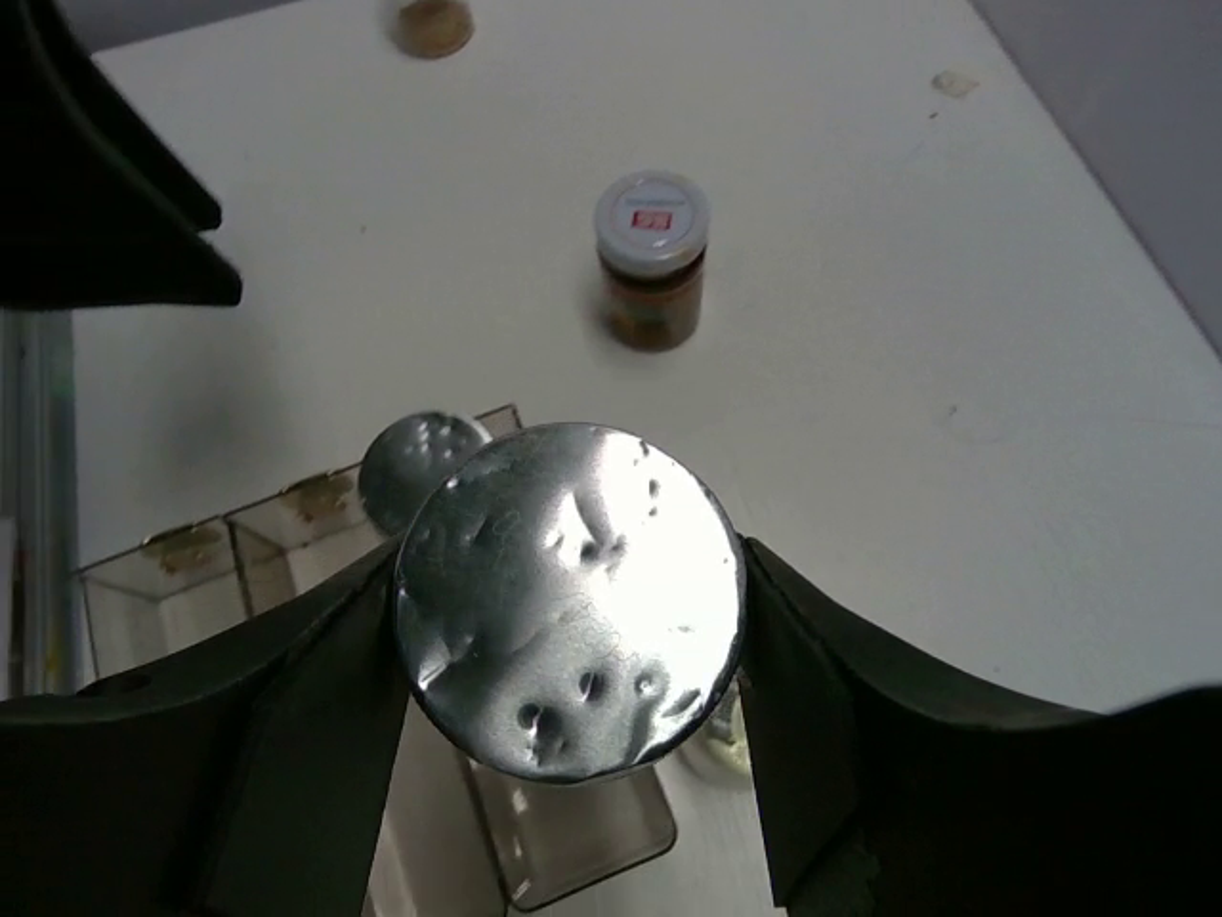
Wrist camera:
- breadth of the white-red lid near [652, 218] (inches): 2.4
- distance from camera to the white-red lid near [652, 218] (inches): 15.6
